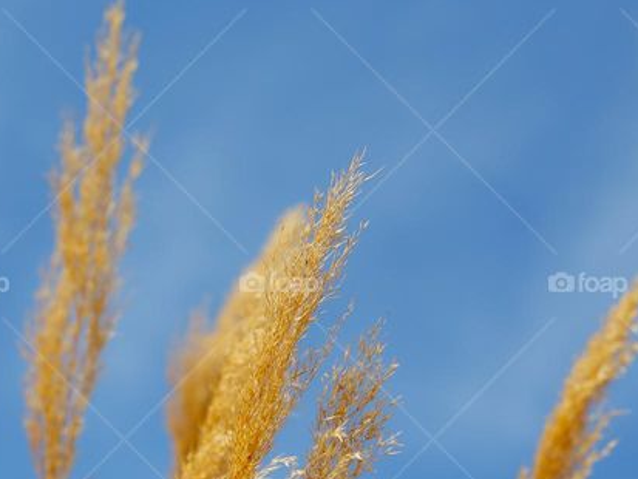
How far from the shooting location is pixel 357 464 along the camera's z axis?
3.85 metres

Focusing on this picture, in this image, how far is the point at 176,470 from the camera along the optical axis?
185 inches

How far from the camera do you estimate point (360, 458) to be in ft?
12.6

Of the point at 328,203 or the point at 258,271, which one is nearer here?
the point at 328,203

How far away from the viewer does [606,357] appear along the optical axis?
3.92 metres

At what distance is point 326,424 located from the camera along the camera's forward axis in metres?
3.90

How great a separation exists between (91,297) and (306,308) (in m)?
0.81

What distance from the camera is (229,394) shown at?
438 centimetres

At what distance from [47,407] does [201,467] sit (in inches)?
33.5

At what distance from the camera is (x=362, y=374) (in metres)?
4.00

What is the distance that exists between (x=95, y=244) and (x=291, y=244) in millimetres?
1155

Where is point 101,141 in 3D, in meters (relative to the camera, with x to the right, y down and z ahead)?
(-0.75, -0.33, 3.55)

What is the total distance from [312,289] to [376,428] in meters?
0.61

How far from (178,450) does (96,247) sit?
169 centimetres

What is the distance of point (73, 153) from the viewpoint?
353 cm

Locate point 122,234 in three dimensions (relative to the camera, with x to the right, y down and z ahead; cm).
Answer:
(-66, -2, 348)

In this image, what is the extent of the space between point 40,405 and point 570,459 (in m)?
2.12

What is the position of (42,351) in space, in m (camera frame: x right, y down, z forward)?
(-0.91, 0.37, 3.33)

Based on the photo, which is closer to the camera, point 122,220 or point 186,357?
point 122,220

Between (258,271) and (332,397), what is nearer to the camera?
(332,397)

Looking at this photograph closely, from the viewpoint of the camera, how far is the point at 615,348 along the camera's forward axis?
3890 mm
